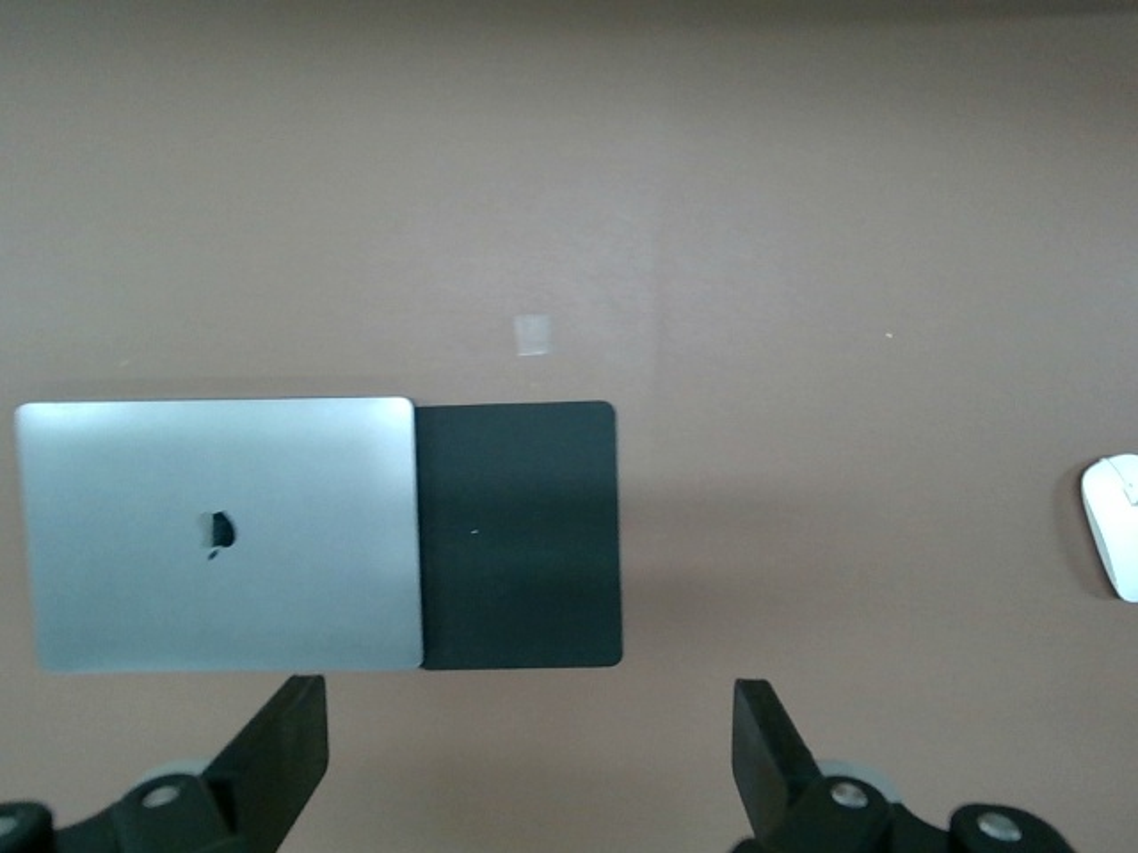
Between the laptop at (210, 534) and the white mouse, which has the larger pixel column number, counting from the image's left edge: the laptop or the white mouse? The white mouse.
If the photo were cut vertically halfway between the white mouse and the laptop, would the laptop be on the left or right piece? Left.
